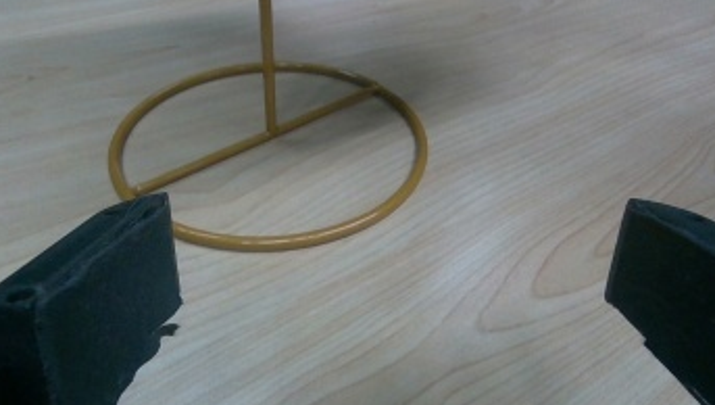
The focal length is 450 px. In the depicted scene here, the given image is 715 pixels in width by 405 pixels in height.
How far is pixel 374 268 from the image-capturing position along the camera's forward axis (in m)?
0.177

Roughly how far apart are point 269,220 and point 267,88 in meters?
0.067

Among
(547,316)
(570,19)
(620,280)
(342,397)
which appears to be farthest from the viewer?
(570,19)

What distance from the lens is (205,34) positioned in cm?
33.6

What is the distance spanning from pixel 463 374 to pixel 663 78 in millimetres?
289

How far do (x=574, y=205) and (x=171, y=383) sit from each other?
0.182m

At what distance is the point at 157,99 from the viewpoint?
25.7 cm

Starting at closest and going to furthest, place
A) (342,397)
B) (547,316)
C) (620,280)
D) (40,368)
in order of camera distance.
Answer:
(40,368) < (620,280) < (342,397) < (547,316)

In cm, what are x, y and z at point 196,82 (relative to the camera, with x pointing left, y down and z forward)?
(9.9, -7.4, 27.6)

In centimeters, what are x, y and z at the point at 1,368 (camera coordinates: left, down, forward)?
(4.4, 2.1, 5.5)

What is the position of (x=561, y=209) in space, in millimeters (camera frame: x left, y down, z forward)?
(-94, 3, 209)

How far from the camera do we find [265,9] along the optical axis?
0.192 meters

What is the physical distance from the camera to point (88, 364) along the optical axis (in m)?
0.063

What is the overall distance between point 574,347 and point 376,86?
0.183 metres

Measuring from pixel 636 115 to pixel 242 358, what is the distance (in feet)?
0.874

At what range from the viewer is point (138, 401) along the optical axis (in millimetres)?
133

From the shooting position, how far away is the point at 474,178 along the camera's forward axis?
0.728 ft

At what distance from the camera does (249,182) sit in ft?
0.692

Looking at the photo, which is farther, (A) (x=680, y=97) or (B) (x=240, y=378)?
(A) (x=680, y=97)

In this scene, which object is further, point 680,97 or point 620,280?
point 680,97

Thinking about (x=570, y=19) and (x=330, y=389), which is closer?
(x=330, y=389)

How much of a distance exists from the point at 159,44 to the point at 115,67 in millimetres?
41

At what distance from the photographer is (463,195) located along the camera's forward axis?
0.212 meters
